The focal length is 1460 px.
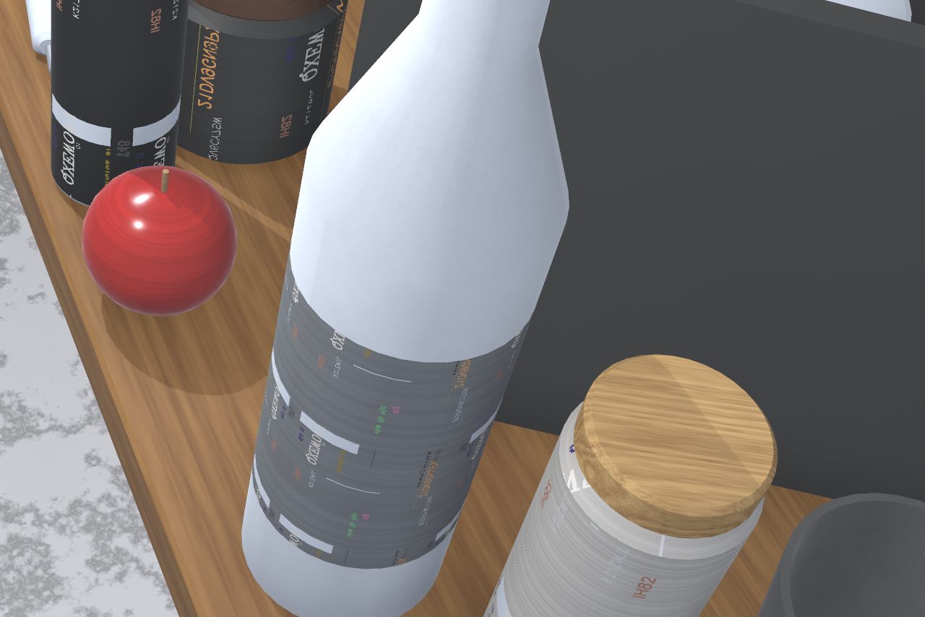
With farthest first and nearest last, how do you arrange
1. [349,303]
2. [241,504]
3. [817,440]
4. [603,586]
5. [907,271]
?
[817,440] → [241,504] → [907,271] → [603,586] → [349,303]

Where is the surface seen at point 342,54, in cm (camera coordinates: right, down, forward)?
(-6.1, -12.9, 73.9)

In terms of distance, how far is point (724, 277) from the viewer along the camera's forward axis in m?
0.526

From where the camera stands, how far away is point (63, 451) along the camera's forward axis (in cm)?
162.4

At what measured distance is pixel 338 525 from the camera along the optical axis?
1.562 feet

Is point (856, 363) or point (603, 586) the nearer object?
point (603, 586)

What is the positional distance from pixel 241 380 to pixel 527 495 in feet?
0.407

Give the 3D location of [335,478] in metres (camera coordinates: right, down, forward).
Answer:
(-0.040, 0.054, 0.459)

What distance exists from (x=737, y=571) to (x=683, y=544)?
0.167m

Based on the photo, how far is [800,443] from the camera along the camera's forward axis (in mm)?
587

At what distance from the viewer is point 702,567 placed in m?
0.425

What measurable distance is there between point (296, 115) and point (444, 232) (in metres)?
0.288

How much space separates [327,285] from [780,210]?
0.578 feet

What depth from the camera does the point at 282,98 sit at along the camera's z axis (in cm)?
64.1

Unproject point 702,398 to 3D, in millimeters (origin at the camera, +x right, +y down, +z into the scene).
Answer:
(72, 27, 435)

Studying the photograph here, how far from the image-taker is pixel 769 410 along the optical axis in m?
0.575

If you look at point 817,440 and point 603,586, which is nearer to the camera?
point 603,586

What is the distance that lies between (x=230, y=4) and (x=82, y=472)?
43.41 inches

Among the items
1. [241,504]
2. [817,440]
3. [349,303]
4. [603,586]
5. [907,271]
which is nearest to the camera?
[349,303]

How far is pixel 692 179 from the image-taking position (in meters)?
0.496

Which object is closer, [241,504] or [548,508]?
[548,508]

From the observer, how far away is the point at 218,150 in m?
0.656

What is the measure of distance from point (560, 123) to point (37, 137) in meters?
0.281
